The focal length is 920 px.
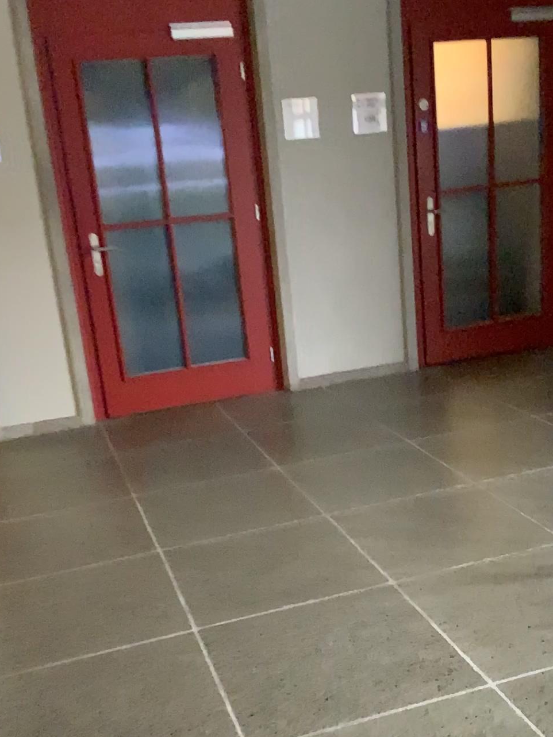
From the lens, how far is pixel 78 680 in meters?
2.66

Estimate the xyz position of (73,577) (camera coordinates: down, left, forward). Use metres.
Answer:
(0.76, 0.74, 3.35)

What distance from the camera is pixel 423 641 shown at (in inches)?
106

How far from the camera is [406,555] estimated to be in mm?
3263

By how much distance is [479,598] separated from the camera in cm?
290

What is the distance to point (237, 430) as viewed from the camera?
4.91 m

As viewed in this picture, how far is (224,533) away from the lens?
142 inches

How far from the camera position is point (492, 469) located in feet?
13.2

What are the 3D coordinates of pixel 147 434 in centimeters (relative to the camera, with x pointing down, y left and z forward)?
(36, 70, 498)

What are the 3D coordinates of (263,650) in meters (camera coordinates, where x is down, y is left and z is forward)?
(0.85, 0.04, 2.73)

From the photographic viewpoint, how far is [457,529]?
3431mm

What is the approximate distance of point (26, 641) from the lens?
9.53ft
